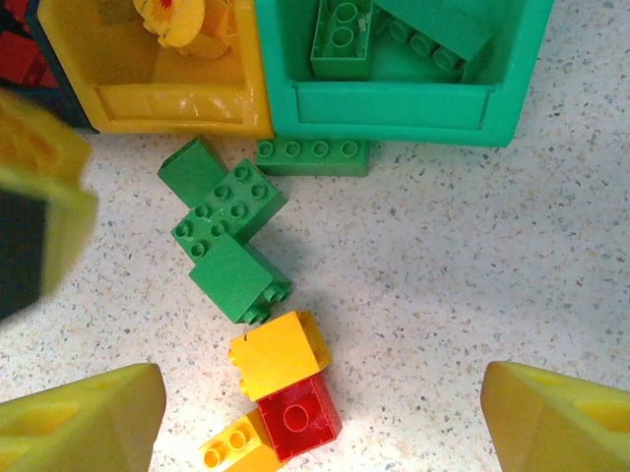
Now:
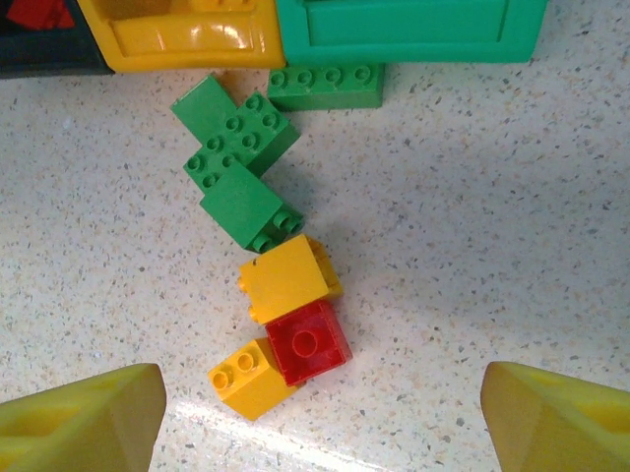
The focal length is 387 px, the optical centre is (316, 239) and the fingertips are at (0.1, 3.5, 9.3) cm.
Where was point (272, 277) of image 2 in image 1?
[263, 352]
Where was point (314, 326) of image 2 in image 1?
[305, 401]
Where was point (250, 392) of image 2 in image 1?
[242, 467]
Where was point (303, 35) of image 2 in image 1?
[292, 112]
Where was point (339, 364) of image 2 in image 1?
[330, 440]
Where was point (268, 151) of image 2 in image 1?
[256, 220]
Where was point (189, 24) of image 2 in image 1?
[177, 93]
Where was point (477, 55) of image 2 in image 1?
[461, 140]
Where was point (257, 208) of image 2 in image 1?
[247, 283]
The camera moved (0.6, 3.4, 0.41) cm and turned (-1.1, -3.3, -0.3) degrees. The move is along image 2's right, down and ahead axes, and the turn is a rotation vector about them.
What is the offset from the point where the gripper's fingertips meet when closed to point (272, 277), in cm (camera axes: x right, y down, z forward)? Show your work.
Same point in image 1: (263, 352)
Lens distortion: small
Corrected for the turn = (263, 352) rotated by (1.1, 3.3, 0.3) degrees = (285, 343)
Parallax in y = 343 - 277 = 66 px
Pixels from centre = 343 - 239 = 104 px
Depth = (focal length × move down - pixels from centre × move ahead) / parallax = (387 × 3.4 - 104 × 0.41) / 66 = (1315.8 - 42.64) / 66 = 1273.16 / 66 = 19.3 cm
Right of the camera = (x - centre x) × depth / focal length = (272 - 316) × 19.3 / 387 = -2.2 cm
Down from the camera = (y - centre y) × depth / focal length = (277 - 239) × 19.3 / 387 = 1.9 cm
Offset = (right, down, depth) - fingertips = (-2.2, 1.9, 19.3) - (0.1, 3.5, 9.3) = (-2.3, -1.6, 10.0) cm
Between the fingers? no
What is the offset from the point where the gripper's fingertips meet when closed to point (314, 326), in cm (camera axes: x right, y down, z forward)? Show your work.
Same point in image 1: (305, 401)
Lens distortion: small
Corrected for the turn = (305, 401) rotated by (1.1, 3.3, 0.3) degrees = (326, 392)
Parallax in y = 392 - 326 = 66 px
Pixels from centre = 392 - 239 = 153 px
Depth = (focal length × move down - pixels from centre × move ahead) / parallax = (387 × 3.4 - 153 × 0.41) / 66 = (1315.8 - 62.73) / 66 = 1253.07 / 66 = 19.0 cm
Right of the camera = (x - centre x) × depth / focal length = (314 - 316) × 19.0 / 387 = -0.1 cm
Down from the camera = (y - centre y) × depth / focal length = (326 - 239) × 19.0 / 387 = 4.3 cm
Offset = (right, down, depth) - fingertips = (-0.1, 4.3, 19.0) - (0.1, 3.5, 9.3) = (-0.2, 0.8, 9.7) cm
Between the fingers? no
